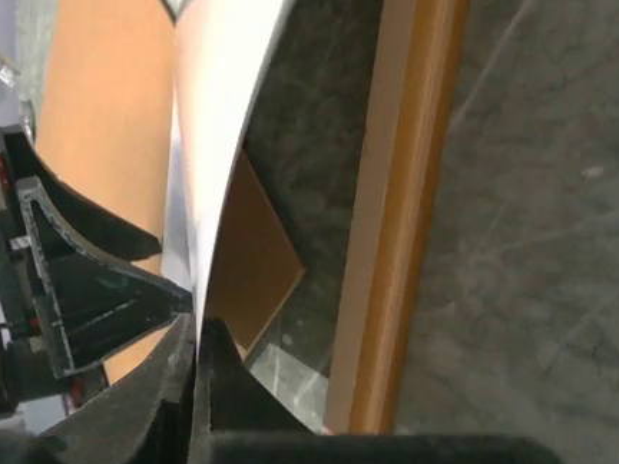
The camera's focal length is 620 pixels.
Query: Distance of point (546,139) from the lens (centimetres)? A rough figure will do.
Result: Roughly 20 centimetres.
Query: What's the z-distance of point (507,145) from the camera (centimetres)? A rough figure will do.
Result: It's 21 centimetres away.
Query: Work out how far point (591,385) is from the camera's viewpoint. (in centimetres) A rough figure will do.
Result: That's 19 centimetres.
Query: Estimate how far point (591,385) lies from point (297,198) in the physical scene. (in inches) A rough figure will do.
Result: Somewhere around 6 inches.
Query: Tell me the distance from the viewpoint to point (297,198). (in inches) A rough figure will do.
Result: Close to 12 inches.
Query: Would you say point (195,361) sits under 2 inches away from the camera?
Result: No
